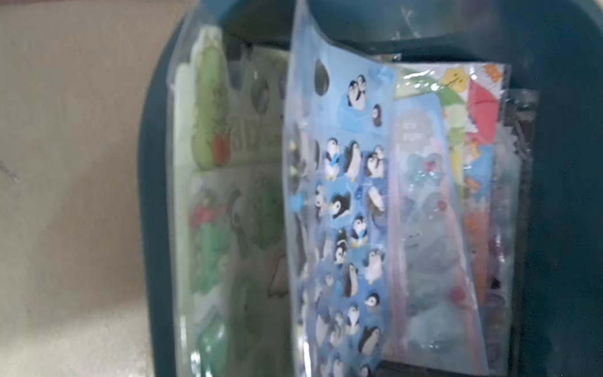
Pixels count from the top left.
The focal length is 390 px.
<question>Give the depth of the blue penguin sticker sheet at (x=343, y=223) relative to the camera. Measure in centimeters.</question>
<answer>~13.0 cm</answer>
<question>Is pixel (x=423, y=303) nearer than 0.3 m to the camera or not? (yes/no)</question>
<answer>yes</answer>
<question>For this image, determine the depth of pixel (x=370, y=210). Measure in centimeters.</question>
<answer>~13.8 cm</answer>
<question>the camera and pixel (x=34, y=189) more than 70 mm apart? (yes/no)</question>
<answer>yes</answer>
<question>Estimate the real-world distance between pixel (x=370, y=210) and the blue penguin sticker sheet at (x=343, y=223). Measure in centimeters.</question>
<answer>~1.3 cm</answer>
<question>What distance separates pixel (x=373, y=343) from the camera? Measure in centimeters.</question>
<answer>~14.0 cm</answer>
